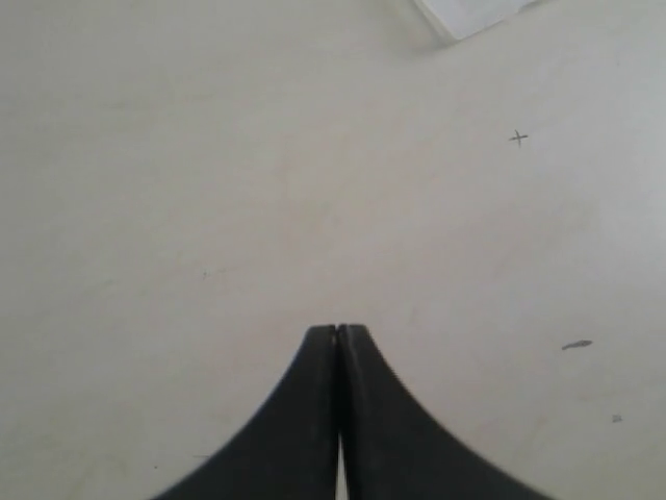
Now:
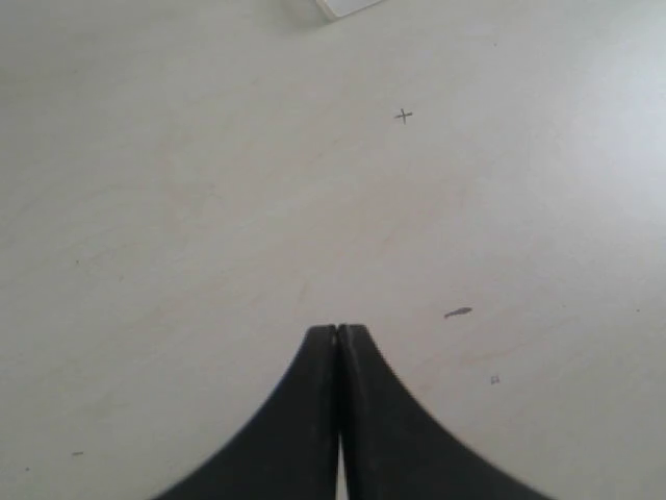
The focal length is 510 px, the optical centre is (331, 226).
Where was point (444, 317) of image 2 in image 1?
[562, 349]
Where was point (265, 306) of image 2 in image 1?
[378, 323]
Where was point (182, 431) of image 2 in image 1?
hidden
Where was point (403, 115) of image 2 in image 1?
[518, 137]
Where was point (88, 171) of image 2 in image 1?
[220, 186]
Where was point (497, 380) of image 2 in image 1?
[619, 419]
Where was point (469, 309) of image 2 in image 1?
[589, 343]
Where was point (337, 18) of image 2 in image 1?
[456, 40]
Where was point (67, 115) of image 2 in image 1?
[202, 134]
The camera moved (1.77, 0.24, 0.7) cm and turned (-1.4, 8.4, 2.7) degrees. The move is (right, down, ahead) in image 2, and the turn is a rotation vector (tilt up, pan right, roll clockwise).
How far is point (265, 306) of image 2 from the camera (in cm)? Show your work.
Match in image 1: (378, 323)
Lens distortion: small
With the camera's turn undone = (378, 323) rotated by (1.4, -8.4, -2.7) degrees = (307, 309)
Disparity in x = 307 − 265 = 42 px
Pixels from centre = 307 − 331 = -24 px
Depth = (focal length × move right − pixels from centre × move ahead) ÷ disparity = (510 × 1.77 − (-24) × 0.7) ÷ 42 = (902.7 − (-16.8)) ÷ 42 = 919.5 ÷ 42 = 21.9 cm
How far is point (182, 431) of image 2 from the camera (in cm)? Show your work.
Match in image 1: hidden, so can't triangulate
Depth ≈ 20.0 cm
